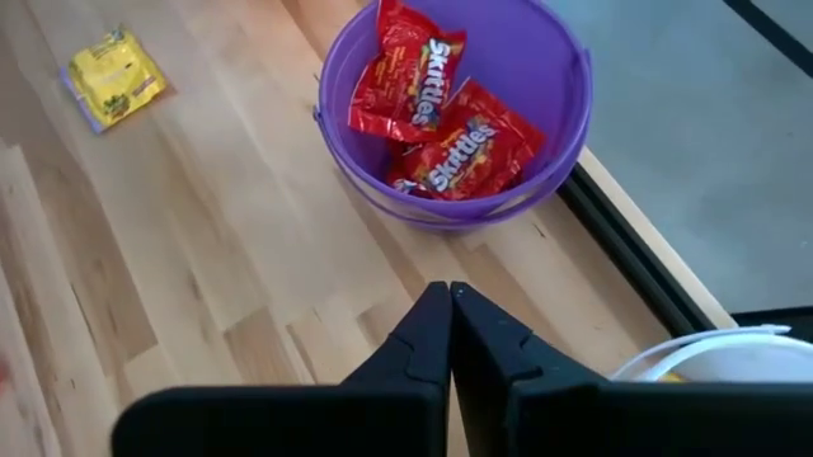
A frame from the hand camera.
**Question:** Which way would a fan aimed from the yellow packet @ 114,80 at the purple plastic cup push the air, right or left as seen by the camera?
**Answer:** Right

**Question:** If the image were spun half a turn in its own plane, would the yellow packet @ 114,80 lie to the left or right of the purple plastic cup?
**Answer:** Right

